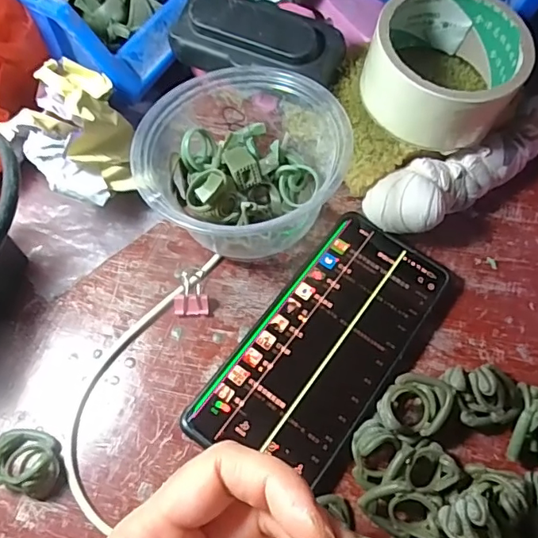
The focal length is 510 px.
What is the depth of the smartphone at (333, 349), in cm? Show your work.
Opposite edges: (368, 220), (201, 446)
Physical span across the view: about 15.6 cm
Span in pixels = sqrt((368 - 201)^2 + (446 - 220)^2) = 281 px
Distance from the camera = focal length * physical span / span in pixels = 510 * 15.6 / 281 = 28.3 cm
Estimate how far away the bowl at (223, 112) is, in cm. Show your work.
Opposite edges: (129, 158), (351, 158)
Physical span across the view: about 13.0 cm
Span in pixels = 351 - 129 = 222 px
Distance from the camera = focal length * physical span / span in pixels = 510 * 13.0 / 222 = 29.9 cm
